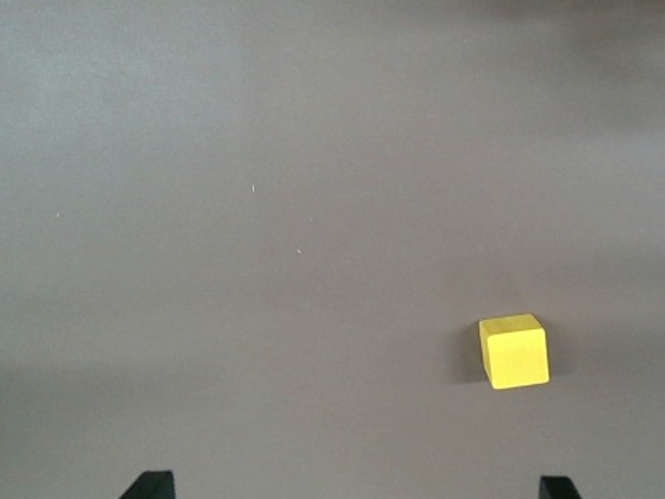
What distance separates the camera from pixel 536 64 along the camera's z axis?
50.9 centimetres

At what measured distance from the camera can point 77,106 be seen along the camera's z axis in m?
0.55

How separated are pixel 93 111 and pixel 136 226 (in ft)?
0.34

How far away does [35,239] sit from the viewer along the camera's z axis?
1.902 ft

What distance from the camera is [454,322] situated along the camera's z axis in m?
0.56

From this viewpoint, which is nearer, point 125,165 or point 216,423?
point 125,165

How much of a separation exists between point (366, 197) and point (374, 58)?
0.12 meters

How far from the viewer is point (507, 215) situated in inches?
21.08

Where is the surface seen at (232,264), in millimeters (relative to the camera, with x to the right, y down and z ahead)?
(-88, 14, 567)

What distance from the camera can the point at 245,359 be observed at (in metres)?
0.58

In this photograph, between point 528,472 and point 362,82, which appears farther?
point 528,472

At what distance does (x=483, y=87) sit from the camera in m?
0.52

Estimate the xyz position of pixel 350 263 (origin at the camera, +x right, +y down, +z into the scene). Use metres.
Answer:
(0.017, 0.012, 0.557)

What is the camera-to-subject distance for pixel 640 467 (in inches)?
22.37

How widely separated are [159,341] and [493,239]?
319 mm

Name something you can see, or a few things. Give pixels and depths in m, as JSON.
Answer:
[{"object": "block", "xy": [512, 351], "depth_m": 0.507}]

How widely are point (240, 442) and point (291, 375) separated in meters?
0.09

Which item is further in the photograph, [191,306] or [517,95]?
[191,306]
